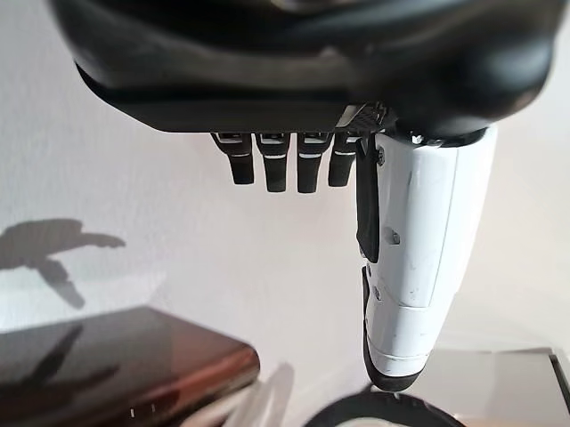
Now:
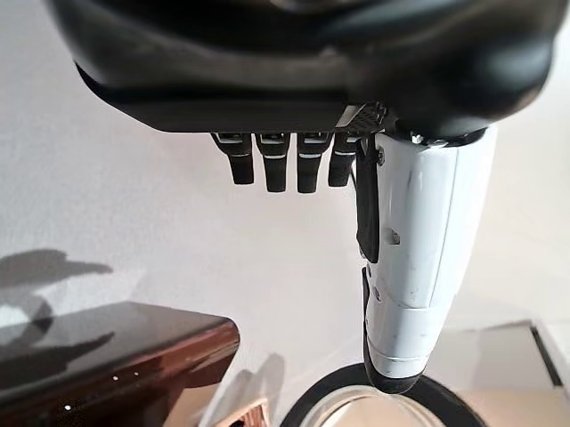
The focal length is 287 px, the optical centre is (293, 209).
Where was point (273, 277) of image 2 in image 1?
[289, 286]
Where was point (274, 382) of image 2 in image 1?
[283, 391]
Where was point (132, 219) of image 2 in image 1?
[155, 222]
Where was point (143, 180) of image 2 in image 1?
[168, 183]
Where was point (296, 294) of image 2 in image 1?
[310, 303]
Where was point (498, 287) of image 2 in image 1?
[519, 311]
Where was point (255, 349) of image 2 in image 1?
[266, 357]
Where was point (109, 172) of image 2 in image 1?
[135, 174]
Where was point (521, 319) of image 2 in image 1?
[540, 346]
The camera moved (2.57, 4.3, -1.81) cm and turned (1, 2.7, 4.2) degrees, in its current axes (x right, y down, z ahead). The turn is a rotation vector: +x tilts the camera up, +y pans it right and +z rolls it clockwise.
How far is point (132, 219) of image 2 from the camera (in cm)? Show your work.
Same point in image 1: (155, 222)
Lens distortion: small
With the camera's turn undone = (155, 222) rotated by (-1, -2.7, -4.2) degrees = (139, 238)
Shift in y = 238 - 219 = 19 px
Pixels from centre = 238 - 209 = 29 px
Depth = (focal length · move down - pixels from centre · move ahead) / shift = (287 · 4.3 - 29 · (-1.81)) / 19 = (1234.1 - (-52.49)) / 19 = 1286.59 / 19 = 67.7 cm
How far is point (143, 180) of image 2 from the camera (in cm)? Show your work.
Same point in image 1: (168, 183)
Lens distortion: small
With the camera's turn undone = (168, 183) rotated by (-1, -2.7, -4.2) degrees = (150, 197)
Shift in y = 197 - 180 = 17 px
Pixels from centre = 197 - 209 = -12 px
Depth = (focal length · move down - pixels from centre · move ahead) / shift = (287 · 4.3 - (-12) · (-1.81)) / 17 = (1234.1 - 21.72) / 17 = 1212.38 / 17 = 71.3 cm
